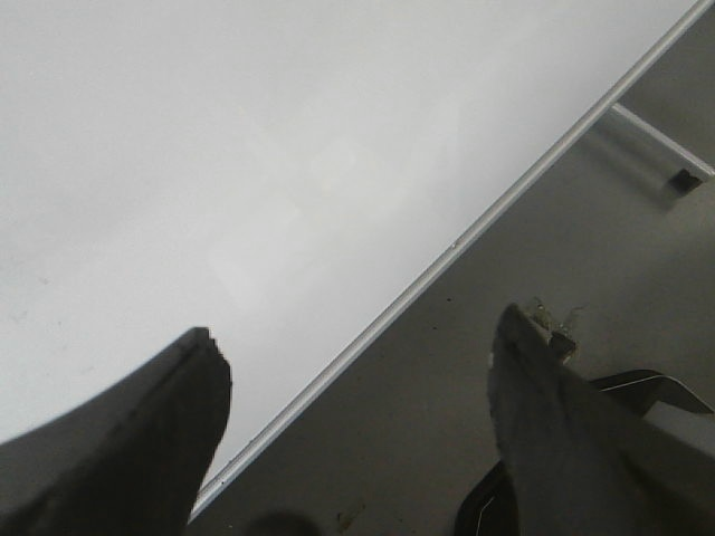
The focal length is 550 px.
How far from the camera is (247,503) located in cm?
106.5

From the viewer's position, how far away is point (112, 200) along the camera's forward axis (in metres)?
0.32

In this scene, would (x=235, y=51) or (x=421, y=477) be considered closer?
(x=235, y=51)

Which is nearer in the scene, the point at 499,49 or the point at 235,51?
the point at 235,51

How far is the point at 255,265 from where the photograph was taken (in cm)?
38.6

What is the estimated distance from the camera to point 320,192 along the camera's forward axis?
390 mm

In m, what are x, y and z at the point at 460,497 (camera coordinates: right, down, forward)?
(0.190, 0.473, 1.026)

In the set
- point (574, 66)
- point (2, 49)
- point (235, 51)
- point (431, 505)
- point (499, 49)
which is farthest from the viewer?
point (431, 505)

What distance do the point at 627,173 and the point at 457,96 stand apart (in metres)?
0.96

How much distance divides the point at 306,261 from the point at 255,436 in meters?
0.16

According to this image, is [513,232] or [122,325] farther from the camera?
[513,232]

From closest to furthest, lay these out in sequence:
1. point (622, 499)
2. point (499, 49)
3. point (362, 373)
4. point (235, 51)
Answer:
1. point (622, 499)
2. point (235, 51)
3. point (499, 49)
4. point (362, 373)

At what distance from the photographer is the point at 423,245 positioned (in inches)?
18.42

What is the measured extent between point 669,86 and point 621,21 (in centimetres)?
94.3

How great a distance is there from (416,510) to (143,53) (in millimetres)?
973

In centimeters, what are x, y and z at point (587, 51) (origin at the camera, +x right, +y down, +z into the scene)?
(19.7, -16.5, 47.7)

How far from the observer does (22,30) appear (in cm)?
26.2

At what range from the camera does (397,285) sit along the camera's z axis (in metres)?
0.47

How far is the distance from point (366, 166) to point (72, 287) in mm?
208

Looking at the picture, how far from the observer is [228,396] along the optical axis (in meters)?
0.12

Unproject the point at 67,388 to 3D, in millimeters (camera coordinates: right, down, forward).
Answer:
(-182, 91, 347)

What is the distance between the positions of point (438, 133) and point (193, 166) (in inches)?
7.50

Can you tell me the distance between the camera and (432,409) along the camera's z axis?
109.4 cm
